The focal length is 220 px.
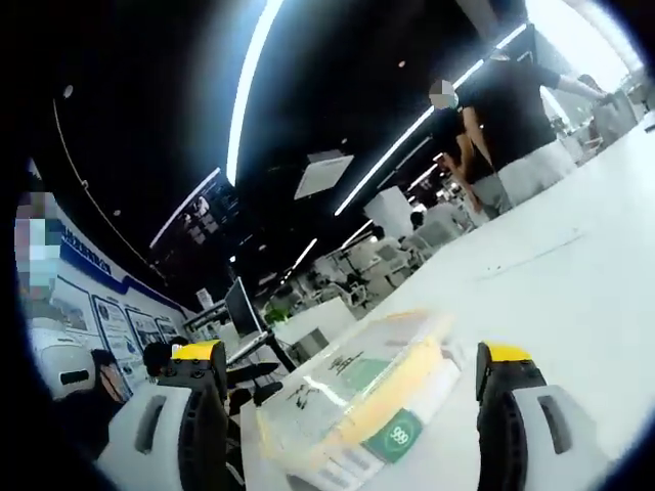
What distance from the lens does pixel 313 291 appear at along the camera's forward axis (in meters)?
5.201

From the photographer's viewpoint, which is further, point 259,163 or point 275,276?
point 275,276

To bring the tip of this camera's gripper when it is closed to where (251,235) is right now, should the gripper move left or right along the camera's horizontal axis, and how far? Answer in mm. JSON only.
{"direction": "left", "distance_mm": 426}

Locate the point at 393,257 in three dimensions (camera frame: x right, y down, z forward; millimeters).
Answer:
(709, 140, 3472)

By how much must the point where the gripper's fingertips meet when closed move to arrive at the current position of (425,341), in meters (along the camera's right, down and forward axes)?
(0.058, 0.030, 0.052)

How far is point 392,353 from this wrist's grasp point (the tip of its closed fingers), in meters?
0.080

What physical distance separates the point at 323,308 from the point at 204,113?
7.764ft

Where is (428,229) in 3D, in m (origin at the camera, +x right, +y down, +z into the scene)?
(0.945, -0.229, 2.491)

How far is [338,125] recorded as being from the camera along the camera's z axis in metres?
2.786

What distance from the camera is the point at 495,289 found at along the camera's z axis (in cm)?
32.9

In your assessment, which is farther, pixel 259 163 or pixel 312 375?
pixel 259 163

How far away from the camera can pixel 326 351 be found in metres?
0.616

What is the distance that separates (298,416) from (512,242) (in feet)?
1.928

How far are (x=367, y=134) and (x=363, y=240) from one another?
8.132 ft

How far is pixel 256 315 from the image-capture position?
0.745 metres

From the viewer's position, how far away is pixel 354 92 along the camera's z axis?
7.562 feet

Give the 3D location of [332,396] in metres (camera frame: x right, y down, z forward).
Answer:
(-0.016, 0.136, 0.165)

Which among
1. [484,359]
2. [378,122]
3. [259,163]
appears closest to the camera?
[484,359]

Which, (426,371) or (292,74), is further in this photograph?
(292,74)

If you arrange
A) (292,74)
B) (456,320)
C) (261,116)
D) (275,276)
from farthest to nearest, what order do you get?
(275,276) > (261,116) > (292,74) > (456,320)

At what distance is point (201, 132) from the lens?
162.5cm

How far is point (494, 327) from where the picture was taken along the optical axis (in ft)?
0.786

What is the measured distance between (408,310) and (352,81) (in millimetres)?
2717

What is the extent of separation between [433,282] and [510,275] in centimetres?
31.5

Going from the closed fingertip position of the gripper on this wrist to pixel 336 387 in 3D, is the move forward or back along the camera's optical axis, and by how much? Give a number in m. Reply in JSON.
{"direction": "forward", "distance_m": 0.051}

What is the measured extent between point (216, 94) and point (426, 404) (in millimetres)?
2389

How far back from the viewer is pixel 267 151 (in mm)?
2559
